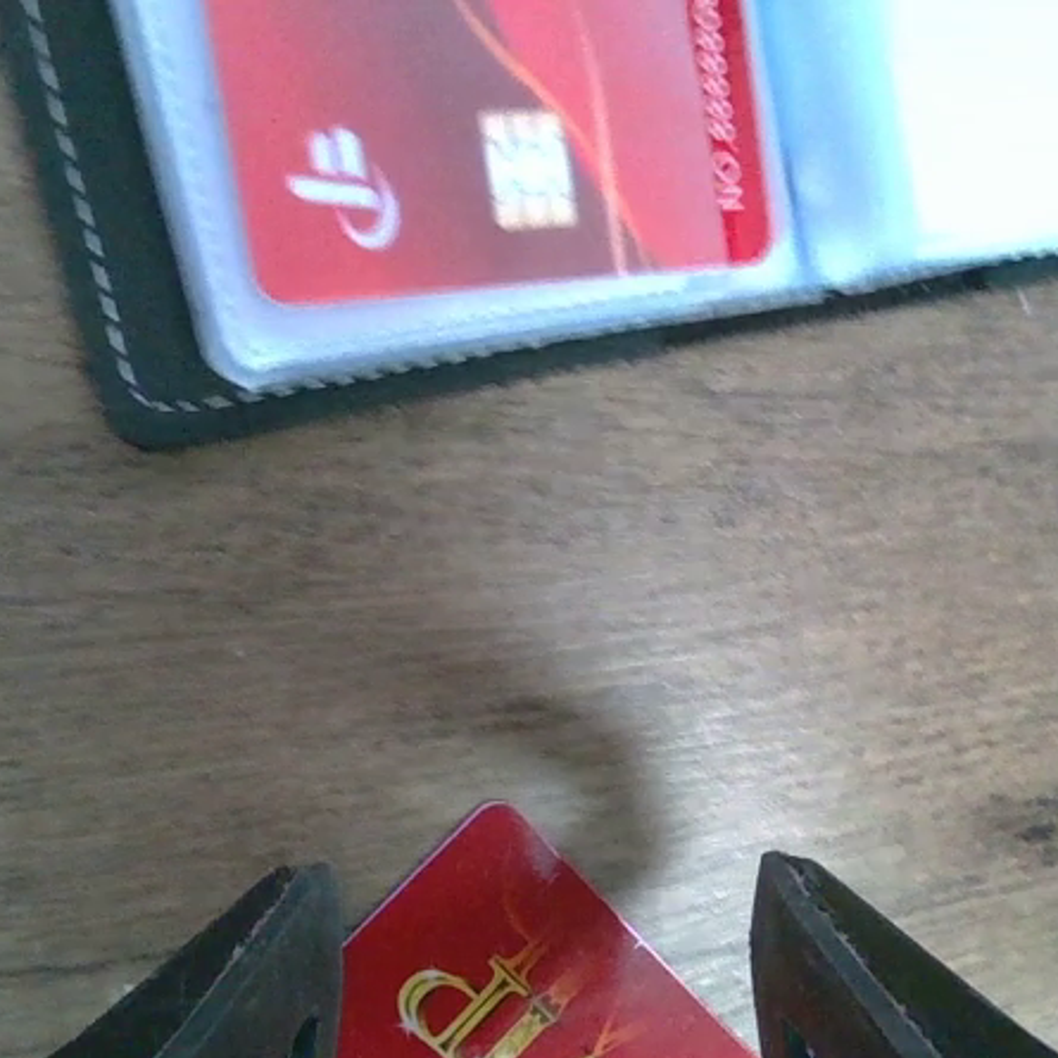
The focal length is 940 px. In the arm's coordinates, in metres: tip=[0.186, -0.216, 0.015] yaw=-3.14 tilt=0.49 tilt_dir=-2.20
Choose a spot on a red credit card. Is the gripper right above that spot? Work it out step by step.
Red credit card: at (429, 143)
Spot straight below the gripper: (522, 885)
Gap right in the image: about -0.012 m
Gap up in the image: about 0.075 m
Image right, in the arm's axes = (cos(yaw), sin(yaw)) = (cos(-3.14), sin(-3.14)) = (-1.000, -0.002)
Image up, in the arm's axes = (-sin(yaw), cos(yaw)) = (0.002, -1.000)
Move = gap right * image right + gap up * image up = -0.012 * (-1.000, -0.002) + 0.075 * (0.002, -1.000) = (0.012, -0.075) m
Goal = tip + move = (0.186, -0.216) + (0.012, -0.075) = (0.198, -0.291) m
Length of the move = sqrt(0.012^2 + (-0.075)^2) = 0.076 m
Lined up (within 0.02 m)? 0.076 >= 0.02, so no
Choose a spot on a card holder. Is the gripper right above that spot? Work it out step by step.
Card holder: at (947, 143)
Spot straight below the gripper: (522, 885)
Gap right in the image: about 0.045 m
Gap up in the image: about 0.082 m
Image right, in the arm's axes = (cos(yaw), sin(yaw)) = (cos(-3.14), sin(-3.14)) = (-1.000, -0.002)
Image up, in the arm's axes = (-sin(yaw), cos(yaw)) = (0.002, -1.000)
Move = gap right * image right + gap up * image up = 0.045 * (-1.000, -0.002) + 0.082 * (0.002, -1.000) = (-0.045, -0.082) m
Goal = tip + move = (0.186, -0.216) + (-0.045, -0.082) = (0.141, -0.298) m
Length of the move = sqrt((-0.045)^2 + (-0.082)^2) = 0.094 m
Lined up (within 0.02 m)? 0.094 >= 0.02, so no
